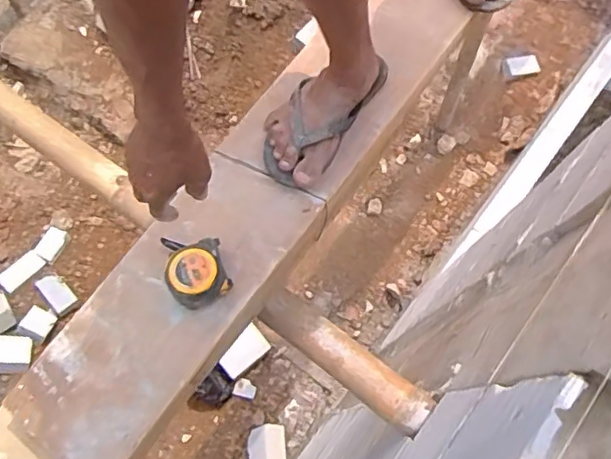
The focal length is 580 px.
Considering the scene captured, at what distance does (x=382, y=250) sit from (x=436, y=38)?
1.727m

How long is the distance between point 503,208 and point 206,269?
1.703 meters

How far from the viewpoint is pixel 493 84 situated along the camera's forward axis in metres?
2.732

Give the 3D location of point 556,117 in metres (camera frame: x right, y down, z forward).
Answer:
(0.984, -0.439, 2.309)

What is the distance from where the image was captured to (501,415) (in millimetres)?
536

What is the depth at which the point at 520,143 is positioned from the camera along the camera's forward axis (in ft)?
8.744

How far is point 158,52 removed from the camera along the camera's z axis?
40.7 cm

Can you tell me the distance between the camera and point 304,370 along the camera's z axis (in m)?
2.399

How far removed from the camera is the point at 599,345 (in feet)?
1.532

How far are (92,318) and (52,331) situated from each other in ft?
5.537

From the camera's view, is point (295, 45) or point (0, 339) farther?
point (295, 45)

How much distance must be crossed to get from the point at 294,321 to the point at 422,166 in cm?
190.6

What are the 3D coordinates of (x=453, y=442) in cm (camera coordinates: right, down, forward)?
(15.1, 21.7, 59.9)

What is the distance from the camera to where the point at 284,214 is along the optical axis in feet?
2.535

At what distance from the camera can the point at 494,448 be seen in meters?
0.494

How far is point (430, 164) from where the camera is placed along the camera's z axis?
2.637 meters

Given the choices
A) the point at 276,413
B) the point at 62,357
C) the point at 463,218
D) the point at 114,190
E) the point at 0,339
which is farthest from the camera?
the point at 463,218

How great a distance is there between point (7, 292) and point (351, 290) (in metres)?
1.366

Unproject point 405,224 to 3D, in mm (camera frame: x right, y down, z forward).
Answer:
(439, -23, 2577)

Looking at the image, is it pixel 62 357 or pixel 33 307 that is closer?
pixel 62 357

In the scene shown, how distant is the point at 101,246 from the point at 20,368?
1.905ft

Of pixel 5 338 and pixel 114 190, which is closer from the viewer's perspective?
pixel 114 190

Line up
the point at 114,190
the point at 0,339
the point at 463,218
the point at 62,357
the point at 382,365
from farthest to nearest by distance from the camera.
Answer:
1. the point at 463,218
2. the point at 0,339
3. the point at 114,190
4. the point at 382,365
5. the point at 62,357
